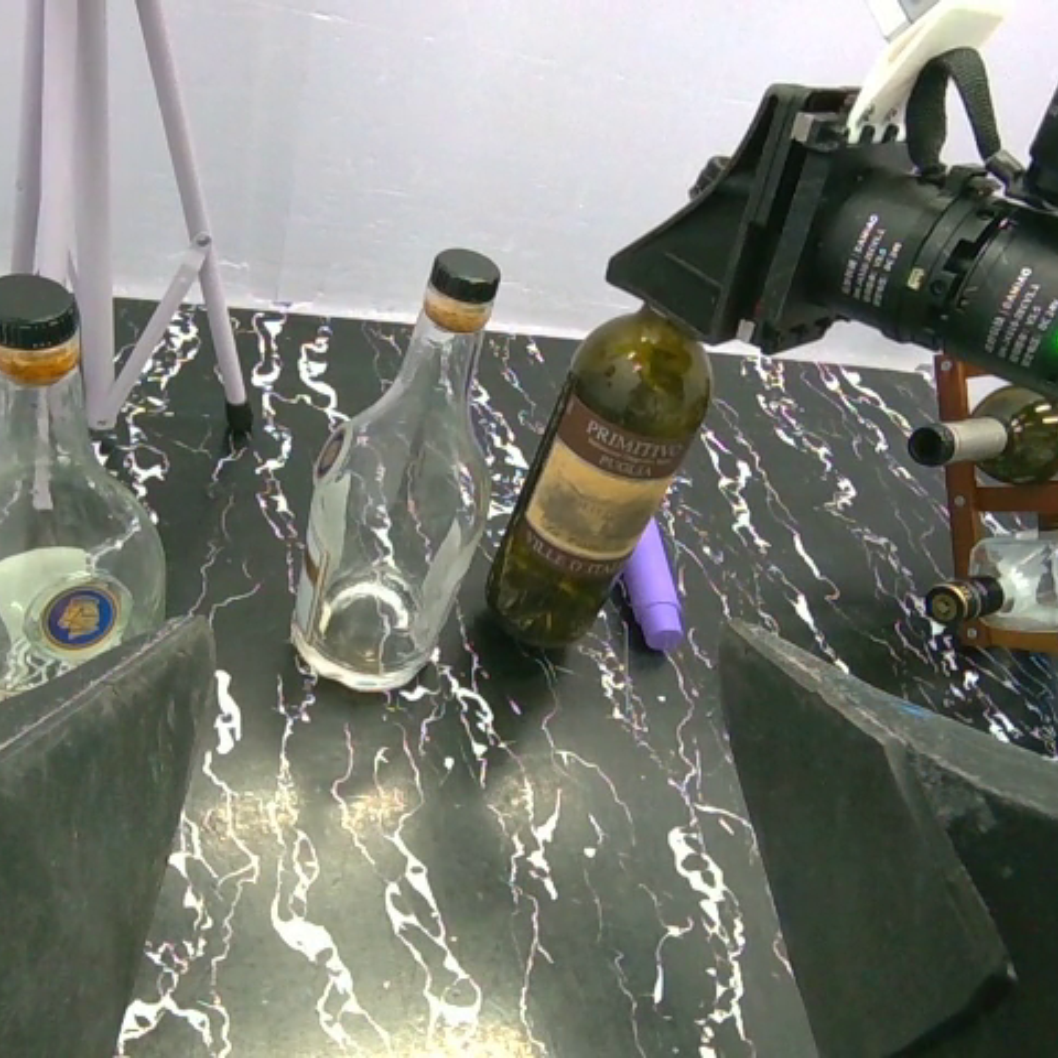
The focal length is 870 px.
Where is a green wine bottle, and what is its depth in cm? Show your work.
Position in the image: (635, 395)
Endpoints: (539, 451), (656, 509)
Span in pixels = √((656 − 539)² + (509 − 451)²) = 131 px
Actual span ≈ 6.9 cm
Depth = focal length × actual span / span in pixels = 870 × 6.9 / 131 = 45.8 cm
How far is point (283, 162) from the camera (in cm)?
67.5
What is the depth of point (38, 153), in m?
0.45
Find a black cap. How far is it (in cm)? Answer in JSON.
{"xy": [23, 309], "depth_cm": 26.8}
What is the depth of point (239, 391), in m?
0.61
